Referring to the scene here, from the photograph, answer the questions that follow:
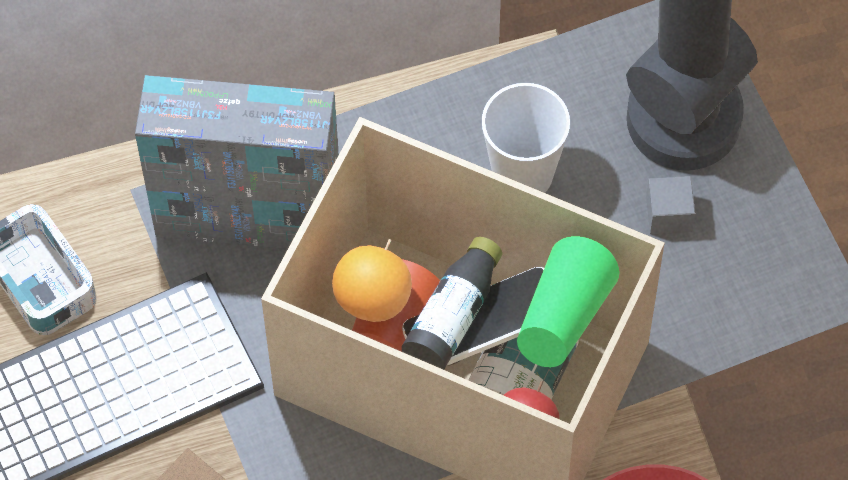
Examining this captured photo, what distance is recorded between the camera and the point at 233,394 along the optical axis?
2.75 metres

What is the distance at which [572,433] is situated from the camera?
251.5 centimetres

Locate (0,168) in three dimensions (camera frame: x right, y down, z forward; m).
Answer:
(-0.477, -0.081, 3.290)

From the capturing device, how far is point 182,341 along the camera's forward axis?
9.097 feet

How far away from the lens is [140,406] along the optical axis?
2.74 m

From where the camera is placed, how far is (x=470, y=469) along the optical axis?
2702 millimetres

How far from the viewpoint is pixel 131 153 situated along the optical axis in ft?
9.45

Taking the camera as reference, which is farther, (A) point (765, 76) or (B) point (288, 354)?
(A) point (765, 76)

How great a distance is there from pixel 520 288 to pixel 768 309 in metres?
0.29

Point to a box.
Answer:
(233,158)

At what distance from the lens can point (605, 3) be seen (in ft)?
11.97

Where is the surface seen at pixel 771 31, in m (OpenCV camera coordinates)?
(0.432, -0.259, 3.630)

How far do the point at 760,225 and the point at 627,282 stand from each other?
0.22 meters

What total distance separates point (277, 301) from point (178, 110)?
21.5 cm

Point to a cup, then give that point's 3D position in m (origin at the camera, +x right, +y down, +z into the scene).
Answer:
(566, 299), at (0.125, 0.052, 2.555)

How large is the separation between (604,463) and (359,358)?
0.29 metres

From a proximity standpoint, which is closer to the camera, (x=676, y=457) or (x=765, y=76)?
(x=676, y=457)

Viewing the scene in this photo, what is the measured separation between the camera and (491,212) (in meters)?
2.68

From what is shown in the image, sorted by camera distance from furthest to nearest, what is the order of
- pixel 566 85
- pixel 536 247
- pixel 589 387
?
pixel 566 85 → pixel 536 247 → pixel 589 387
